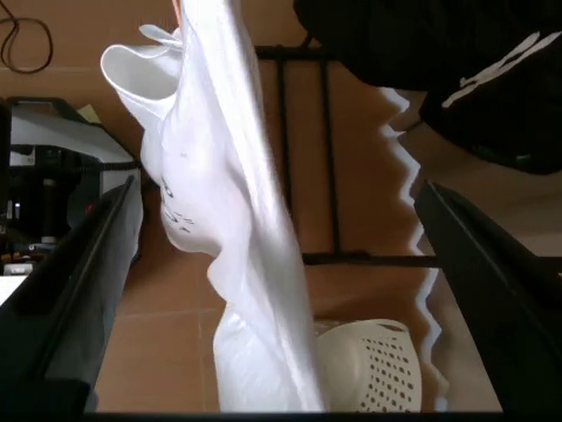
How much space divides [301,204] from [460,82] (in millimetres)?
709

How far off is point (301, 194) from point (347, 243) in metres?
0.22

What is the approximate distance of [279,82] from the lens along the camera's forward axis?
4.125 ft

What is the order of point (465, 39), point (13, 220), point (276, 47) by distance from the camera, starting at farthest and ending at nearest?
point (276, 47), point (13, 220), point (465, 39)

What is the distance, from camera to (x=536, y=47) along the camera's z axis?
0.47 meters

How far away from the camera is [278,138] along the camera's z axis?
1.24 metres

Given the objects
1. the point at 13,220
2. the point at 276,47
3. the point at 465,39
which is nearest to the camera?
the point at 465,39

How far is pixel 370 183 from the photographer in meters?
1.29

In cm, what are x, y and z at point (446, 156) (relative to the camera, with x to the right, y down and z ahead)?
(55.8, -18.5, 132.0)

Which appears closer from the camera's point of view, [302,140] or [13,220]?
[13,220]

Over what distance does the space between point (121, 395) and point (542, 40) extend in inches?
46.55

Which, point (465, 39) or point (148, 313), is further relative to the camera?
point (148, 313)

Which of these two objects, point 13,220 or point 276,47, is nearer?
point 13,220

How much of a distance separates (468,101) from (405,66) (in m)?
0.11

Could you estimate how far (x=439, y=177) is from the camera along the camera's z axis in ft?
4.31

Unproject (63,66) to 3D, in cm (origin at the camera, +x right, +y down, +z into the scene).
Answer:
(-68.6, -45.8, 113.0)

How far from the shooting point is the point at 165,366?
3.485ft

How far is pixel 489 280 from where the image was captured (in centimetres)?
9.8

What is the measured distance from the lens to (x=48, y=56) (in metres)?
1.12

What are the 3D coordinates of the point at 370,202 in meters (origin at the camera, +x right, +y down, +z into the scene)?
(0.295, -0.029, 1.282)

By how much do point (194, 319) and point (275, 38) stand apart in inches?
37.55

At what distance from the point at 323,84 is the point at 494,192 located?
0.62 metres

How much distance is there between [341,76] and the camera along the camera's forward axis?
51.56 inches
